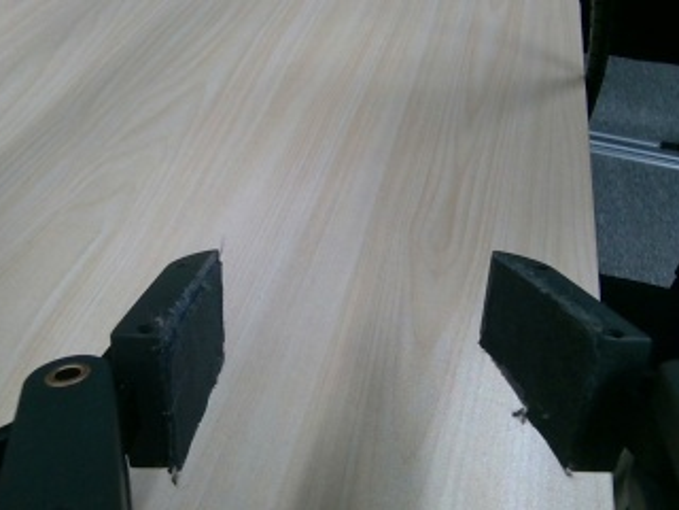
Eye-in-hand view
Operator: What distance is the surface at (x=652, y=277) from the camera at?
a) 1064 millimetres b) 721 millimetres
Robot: a
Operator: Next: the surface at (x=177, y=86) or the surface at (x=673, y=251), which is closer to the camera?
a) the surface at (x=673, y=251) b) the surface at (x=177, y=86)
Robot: b
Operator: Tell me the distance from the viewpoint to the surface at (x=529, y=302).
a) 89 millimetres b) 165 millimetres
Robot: a
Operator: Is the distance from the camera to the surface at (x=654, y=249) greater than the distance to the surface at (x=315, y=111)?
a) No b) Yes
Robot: b
